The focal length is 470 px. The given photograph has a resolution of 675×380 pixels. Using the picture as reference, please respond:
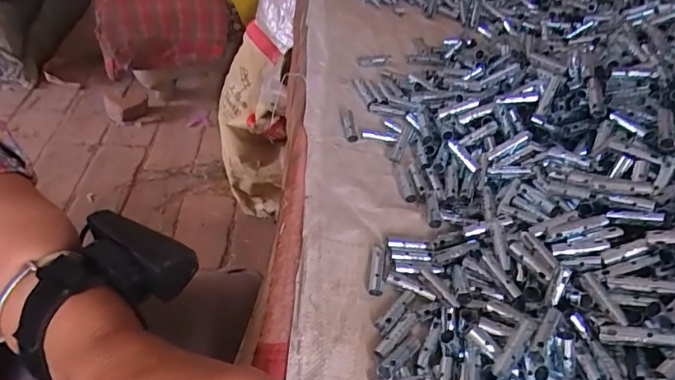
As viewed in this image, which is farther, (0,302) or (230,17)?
(230,17)

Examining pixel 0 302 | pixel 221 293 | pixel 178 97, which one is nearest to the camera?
pixel 0 302

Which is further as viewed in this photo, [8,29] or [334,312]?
[8,29]

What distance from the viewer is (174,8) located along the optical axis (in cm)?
93.4

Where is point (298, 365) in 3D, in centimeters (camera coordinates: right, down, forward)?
(-2.6, 11.7, 31.7)

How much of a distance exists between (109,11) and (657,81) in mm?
895

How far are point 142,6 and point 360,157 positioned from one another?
0.69 m

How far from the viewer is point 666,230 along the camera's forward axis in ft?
1.03

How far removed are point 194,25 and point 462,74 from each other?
622 mm

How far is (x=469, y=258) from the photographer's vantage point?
0.37 meters

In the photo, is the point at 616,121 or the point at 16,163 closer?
the point at 16,163

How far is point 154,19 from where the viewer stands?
0.92 meters

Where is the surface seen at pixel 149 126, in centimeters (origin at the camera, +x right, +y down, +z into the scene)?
(-42.5, -14.4, 107.1)

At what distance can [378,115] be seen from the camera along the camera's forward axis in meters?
0.49

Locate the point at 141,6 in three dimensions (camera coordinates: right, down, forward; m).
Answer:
(-0.379, -0.355, 0.918)

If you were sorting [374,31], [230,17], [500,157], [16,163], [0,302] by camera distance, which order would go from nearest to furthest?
[0,302]
[16,163]
[500,157]
[374,31]
[230,17]

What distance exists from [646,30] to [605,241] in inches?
10.44

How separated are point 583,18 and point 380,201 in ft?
1.21

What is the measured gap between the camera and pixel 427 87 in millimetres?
496

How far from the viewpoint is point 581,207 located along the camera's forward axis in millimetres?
372

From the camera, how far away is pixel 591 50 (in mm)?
468

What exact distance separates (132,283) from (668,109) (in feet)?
1.37

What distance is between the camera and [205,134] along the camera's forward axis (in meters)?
1.09
